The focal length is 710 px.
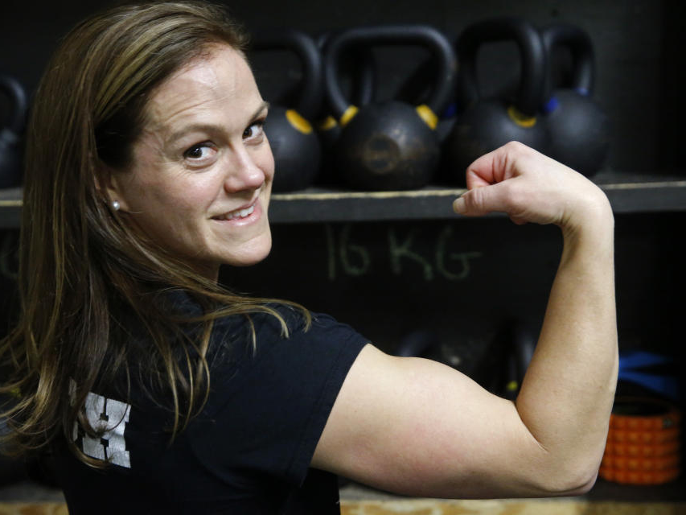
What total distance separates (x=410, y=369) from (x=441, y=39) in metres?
1.02

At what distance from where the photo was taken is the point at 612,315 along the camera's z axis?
64 centimetres

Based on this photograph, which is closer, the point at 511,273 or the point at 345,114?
the point at 345,114

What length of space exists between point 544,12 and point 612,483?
3.67 feet

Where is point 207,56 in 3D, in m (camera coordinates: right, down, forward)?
(-0.14, -0.20, 0.72)

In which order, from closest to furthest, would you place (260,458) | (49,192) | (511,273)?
(260,458)
(49,192)
(511,273)

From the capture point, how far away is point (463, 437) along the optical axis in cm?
61

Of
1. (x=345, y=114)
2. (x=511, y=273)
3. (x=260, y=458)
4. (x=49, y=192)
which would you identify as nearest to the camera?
(x=260, y=458)

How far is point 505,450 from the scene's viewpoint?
62cm

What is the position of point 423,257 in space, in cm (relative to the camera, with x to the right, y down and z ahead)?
(21, 0, 183)

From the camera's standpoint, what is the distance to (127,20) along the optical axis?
0.69 meters

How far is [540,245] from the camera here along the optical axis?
5.94ft

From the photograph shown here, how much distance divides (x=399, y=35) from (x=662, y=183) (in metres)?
0.60

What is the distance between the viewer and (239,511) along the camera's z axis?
0.65 metres

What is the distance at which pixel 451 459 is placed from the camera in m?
0.61

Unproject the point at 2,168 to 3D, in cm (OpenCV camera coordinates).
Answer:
(-74, -19, 154)

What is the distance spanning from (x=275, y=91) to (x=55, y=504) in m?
1.11

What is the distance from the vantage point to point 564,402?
2.02 feet

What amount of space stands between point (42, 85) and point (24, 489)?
127 cm

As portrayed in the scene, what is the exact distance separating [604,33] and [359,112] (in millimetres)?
680

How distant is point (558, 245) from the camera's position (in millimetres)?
1799

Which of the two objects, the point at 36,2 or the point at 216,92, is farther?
the point at 36,2

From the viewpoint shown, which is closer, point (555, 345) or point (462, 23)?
point (555, 345)
